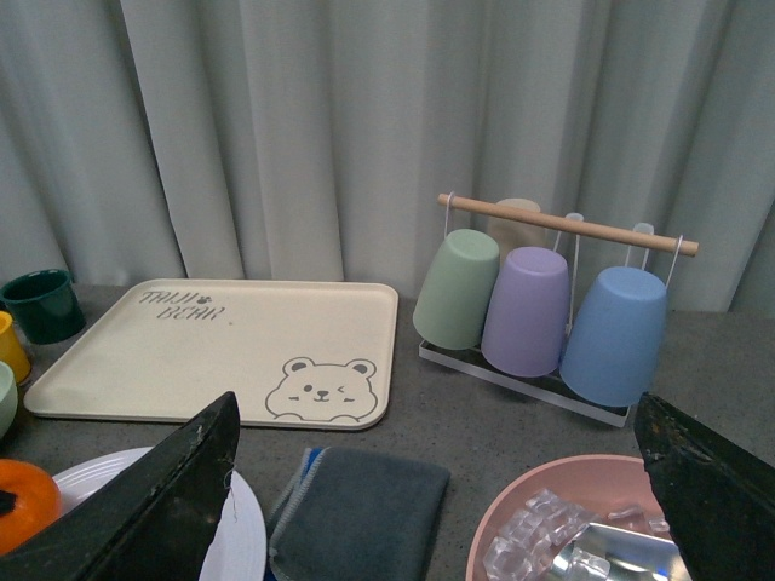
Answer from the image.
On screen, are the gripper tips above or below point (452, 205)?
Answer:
below
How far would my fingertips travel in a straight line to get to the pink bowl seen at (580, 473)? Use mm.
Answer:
263
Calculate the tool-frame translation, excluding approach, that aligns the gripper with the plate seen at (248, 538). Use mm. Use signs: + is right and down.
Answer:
(-109, 254)
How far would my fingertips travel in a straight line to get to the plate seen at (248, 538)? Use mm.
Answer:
307
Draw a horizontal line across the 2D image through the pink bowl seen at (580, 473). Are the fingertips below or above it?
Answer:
above
